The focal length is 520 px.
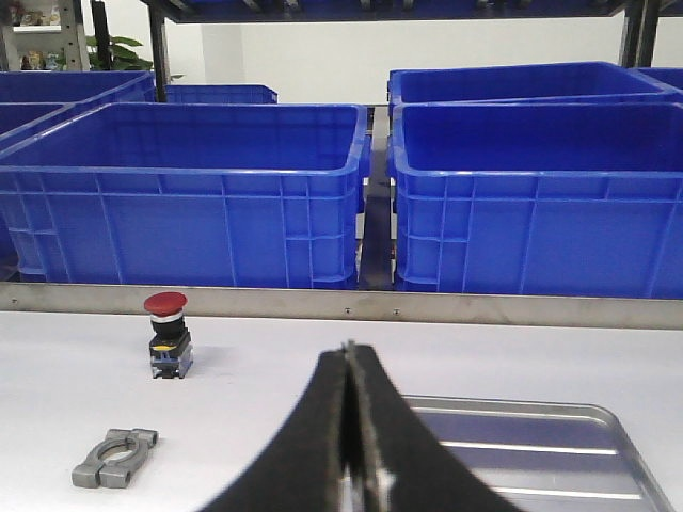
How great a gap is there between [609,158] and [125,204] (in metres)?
0.693

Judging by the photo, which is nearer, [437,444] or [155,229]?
[437,444]

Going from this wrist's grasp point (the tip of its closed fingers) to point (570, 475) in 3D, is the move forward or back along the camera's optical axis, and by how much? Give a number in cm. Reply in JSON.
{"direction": "forward", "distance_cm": 25.9}

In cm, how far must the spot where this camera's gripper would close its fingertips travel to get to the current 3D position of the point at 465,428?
34.5

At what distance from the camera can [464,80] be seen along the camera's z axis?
1066 mm

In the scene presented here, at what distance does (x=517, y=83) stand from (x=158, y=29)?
1650 millimetres

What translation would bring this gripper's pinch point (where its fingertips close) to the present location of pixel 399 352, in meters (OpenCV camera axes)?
(0.060, 0.080, 0.424)

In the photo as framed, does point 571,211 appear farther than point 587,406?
Yes

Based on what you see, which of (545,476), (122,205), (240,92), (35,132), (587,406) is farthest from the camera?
(240,92)

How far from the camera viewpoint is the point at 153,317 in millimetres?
485

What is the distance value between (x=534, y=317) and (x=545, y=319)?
13 millimetres

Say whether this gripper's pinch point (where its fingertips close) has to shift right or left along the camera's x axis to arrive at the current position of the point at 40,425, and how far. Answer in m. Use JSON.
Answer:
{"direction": "left", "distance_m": 0.250}

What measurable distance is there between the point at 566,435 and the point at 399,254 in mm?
263

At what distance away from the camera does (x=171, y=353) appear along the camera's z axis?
489mm

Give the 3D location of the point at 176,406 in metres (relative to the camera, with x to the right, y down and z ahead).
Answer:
(-0.141, 0.142, 0.461)

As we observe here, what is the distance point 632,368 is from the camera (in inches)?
20.06

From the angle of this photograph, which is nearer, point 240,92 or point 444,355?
point 444,355

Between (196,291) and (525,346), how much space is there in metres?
0.372

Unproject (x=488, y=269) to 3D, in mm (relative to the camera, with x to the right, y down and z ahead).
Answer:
(166, 28, 583)

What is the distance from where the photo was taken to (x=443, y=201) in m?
0.547

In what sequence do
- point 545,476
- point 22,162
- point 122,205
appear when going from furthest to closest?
point 22,162 > point 122,205 > point 545,476

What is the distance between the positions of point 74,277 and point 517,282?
0.520m

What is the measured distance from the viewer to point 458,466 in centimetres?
7.1

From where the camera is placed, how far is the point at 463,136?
2.679ft

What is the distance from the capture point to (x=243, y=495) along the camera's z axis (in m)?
0.065

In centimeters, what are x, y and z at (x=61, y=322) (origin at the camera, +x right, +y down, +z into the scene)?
(-32.0, 9.1, 61.3)

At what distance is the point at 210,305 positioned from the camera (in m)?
0.624
